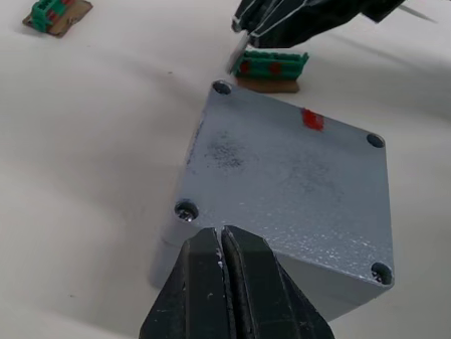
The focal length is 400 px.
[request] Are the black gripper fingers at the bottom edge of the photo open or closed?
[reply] The gripper fingers look closed, with their tips together.
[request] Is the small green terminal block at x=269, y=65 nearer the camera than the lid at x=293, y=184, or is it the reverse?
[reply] It looks like the lid is nearer.
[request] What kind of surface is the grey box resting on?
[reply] A plain whitish surface
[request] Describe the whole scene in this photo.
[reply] A grey box with a hole at each corner and a small red mark near one edge sits on a whitish surface. Black gripper fingers reach in from the bottom, and another dark tool or gripper appears at the top. Two small green pieces with red spots and brown bases are near the top of the view.
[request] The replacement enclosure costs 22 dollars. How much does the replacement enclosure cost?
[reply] The replacement enclosure costs 22 dollars.
